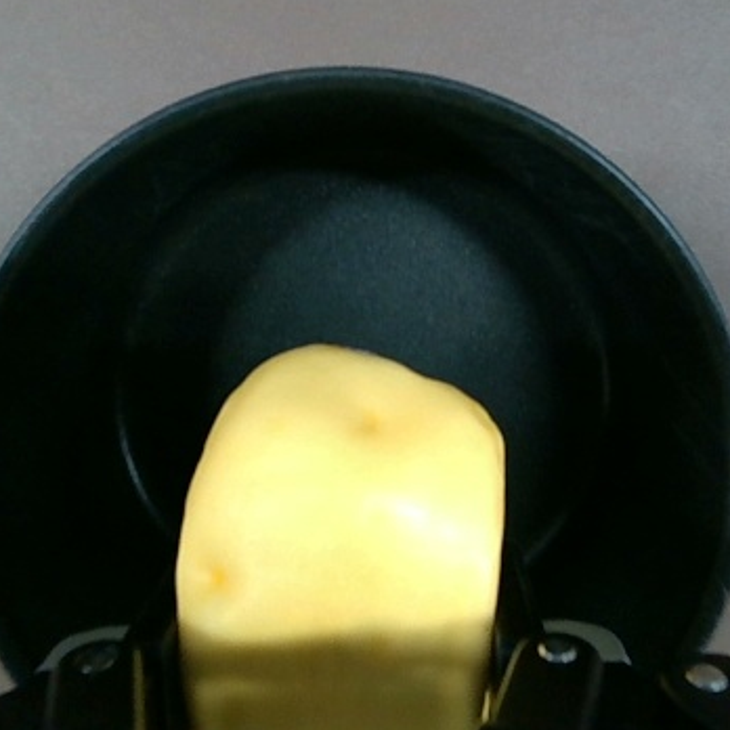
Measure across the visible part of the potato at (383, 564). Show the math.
True size: about 5.2 cm
Edge pixels: (177, 564), (500, 564)
Size in pixels = 500 - 177 = 323 px
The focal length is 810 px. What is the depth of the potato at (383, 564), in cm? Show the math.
Distance = focal length * true size / size in pixels = 810 * 5.2 / 323 = 13.0 cm
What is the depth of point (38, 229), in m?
0.165
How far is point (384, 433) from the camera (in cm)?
13.7
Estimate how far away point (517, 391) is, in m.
0.252
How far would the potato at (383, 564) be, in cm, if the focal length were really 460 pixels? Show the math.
Distance = focal length * true size / size in pixels = 460 * 5.2 / 323 = 7.4 cm
